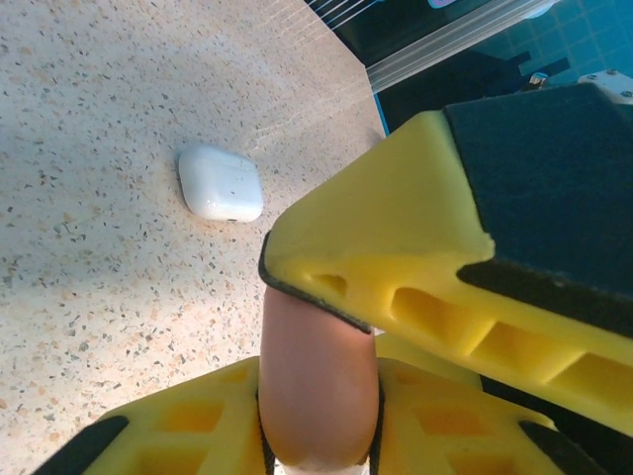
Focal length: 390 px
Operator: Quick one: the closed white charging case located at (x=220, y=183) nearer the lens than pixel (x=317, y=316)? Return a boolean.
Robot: False
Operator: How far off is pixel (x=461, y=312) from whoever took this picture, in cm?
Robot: 5.5 centimetres.
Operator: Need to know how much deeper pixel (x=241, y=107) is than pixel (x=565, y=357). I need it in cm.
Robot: 25.2 centimetres.
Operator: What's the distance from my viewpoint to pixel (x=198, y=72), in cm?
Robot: 26.6 centimetres.
